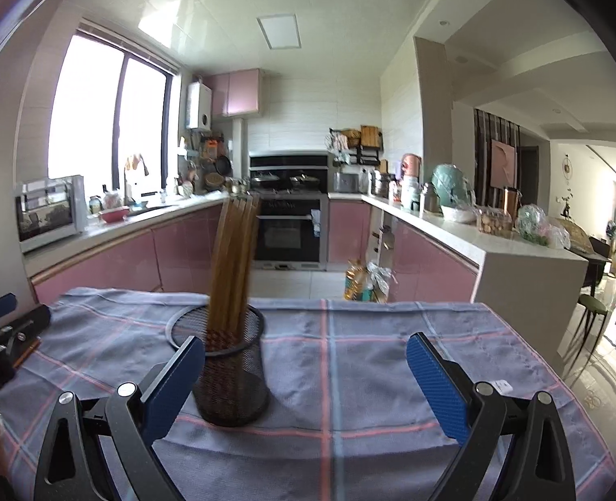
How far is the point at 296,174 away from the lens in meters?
2.65

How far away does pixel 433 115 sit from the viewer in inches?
58.37

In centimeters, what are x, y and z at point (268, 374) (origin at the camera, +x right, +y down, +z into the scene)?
(-4.6, 14.2, 25.9)

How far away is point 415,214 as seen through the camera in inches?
42.50

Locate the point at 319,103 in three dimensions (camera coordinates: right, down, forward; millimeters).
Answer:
(147, -1766, 2612)

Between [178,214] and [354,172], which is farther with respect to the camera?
[354,172]

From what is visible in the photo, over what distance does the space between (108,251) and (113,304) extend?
0.56m

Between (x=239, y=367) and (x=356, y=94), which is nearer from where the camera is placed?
(x=239, y=367)

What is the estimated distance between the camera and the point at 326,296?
2.05m

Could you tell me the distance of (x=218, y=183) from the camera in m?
2.71

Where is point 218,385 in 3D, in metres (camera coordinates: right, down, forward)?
(-0.073, 0.109, 0.173)

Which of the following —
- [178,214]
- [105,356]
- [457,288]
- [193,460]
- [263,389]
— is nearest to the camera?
[193,460]

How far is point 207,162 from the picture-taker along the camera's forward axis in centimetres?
262.1

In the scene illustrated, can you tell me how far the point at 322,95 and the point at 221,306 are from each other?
3.05 metres

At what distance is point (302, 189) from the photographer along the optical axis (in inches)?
98.73

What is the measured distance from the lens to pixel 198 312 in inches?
8.90

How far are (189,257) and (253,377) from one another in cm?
150.0

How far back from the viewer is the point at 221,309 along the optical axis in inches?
8.81

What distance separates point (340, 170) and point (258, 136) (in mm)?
1059

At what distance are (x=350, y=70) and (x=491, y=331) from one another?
298.7cm

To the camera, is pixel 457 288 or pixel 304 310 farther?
pixel 457 288

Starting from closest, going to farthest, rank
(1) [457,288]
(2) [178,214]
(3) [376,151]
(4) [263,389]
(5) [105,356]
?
1. (4) [263,389]
2. (5) [105,356]
3. (1) [457,288]
4. (2) [178,214]
5. (3) [376,151]

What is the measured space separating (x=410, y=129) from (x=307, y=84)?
60.32 inches
